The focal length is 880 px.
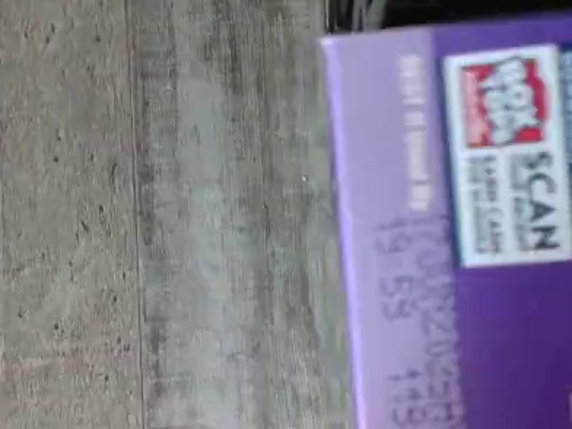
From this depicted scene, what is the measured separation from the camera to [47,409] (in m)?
0.366

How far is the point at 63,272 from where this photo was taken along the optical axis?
37.3 cm

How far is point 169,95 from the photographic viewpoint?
1.255 feet

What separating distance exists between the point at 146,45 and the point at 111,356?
0.134 m

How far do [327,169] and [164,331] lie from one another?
0.322ft

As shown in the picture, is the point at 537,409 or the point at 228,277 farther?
the point at 228,277

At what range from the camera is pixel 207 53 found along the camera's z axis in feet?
1.263

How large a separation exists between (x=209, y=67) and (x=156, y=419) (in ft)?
0.497

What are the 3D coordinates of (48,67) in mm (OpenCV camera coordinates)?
(-101, -62, 384)

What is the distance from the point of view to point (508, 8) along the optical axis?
0.841ft

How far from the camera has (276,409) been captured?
367 millimetres

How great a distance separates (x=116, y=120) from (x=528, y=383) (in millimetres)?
304

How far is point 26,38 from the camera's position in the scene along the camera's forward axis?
0.385 metres

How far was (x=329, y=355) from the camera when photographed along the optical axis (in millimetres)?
370

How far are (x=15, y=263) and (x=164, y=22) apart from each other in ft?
0.397

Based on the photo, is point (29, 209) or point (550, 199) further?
point (29, 209)

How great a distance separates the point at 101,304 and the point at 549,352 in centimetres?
29.2

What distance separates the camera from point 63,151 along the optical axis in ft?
1.245

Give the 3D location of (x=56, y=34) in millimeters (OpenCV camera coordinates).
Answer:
(-99, -77, 385)

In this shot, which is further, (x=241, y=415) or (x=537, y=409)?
(x=241, y=415)

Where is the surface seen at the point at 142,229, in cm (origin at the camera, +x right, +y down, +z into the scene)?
(-6.1, 0.7, 37.6)
